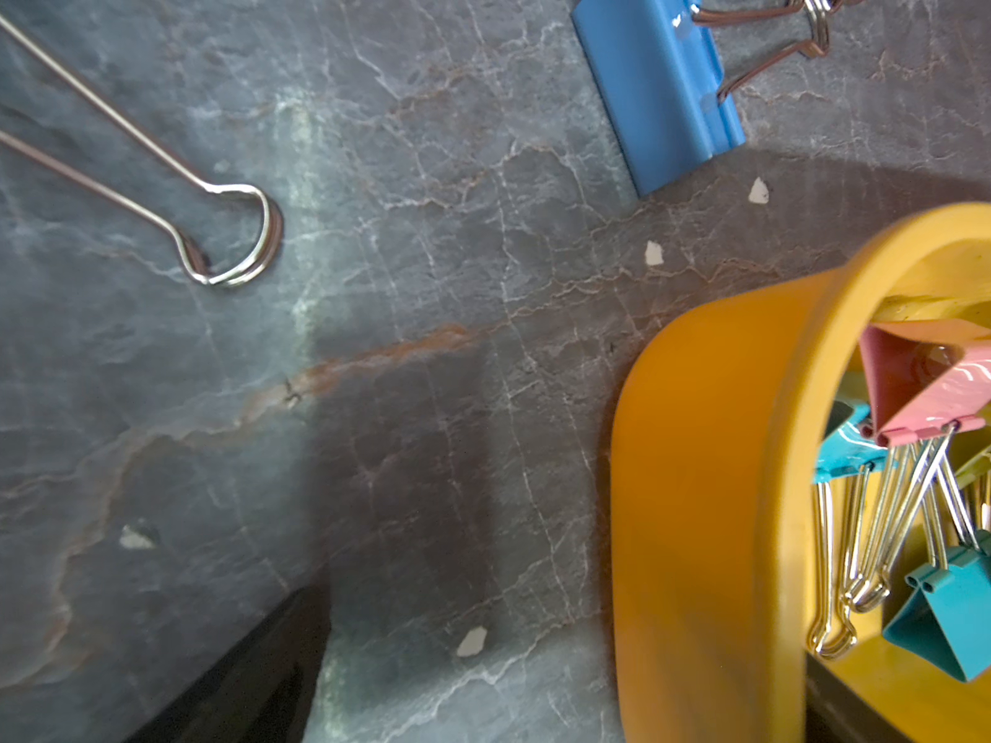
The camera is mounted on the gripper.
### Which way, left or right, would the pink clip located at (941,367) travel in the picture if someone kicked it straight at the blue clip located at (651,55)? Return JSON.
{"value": "left"}

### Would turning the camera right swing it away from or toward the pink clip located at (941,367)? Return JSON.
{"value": "toward"}

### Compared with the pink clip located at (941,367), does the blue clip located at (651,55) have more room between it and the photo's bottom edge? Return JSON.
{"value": "yes"}

